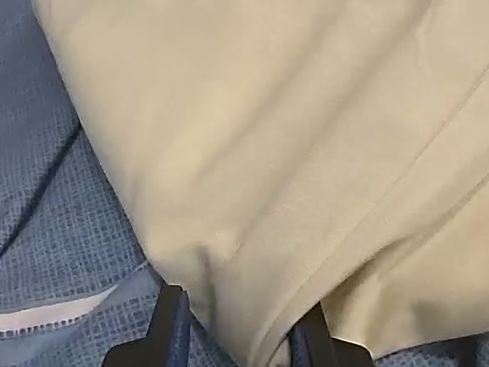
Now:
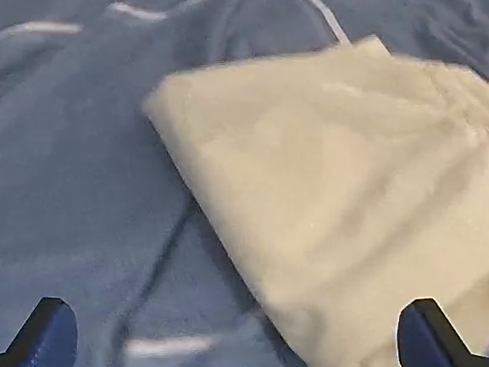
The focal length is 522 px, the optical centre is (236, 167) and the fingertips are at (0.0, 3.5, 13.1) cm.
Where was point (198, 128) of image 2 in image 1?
[63, 10]
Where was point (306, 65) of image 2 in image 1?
out of view
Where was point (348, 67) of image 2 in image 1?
out of view
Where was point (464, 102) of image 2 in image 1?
out of view
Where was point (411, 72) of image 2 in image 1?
out of view
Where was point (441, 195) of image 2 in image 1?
[414, 17]
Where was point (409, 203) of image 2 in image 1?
[363, 44]
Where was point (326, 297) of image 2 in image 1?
[226, 226]
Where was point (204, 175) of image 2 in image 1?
[72, 71]
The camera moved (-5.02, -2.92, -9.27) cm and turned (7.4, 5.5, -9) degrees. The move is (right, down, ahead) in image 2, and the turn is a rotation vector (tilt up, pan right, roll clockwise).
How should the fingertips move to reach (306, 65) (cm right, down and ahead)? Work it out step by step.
In image 1: out of view, so can't triangulate
Depth ≈ 33.6 cm
Right of the camera ≈ 4.6 cm
Down from the camera ≈ -6.7 cm
From the fingertips = (right, down, depth) - fingertips = (4.6, -6.7, 33.6) - (0.0, 3.5, 13.1) = (4.6, -10.2, 20.5) cm
Between the fingers? no
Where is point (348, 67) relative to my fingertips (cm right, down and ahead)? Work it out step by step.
In image 1: out of view, so can't triangulate
Depth ≈ 34.0 cm
Right of the camera ≈ 7.5 cm
Down from the camera ≈ -6.7 cm
From the fingertips = (right, down, depth) - fingertips = (7.5, -6.7, 34.0) - (0.0, 3.5, 13.1) = (7.5, -10.2, 20.9) cm
Between the fingers? no
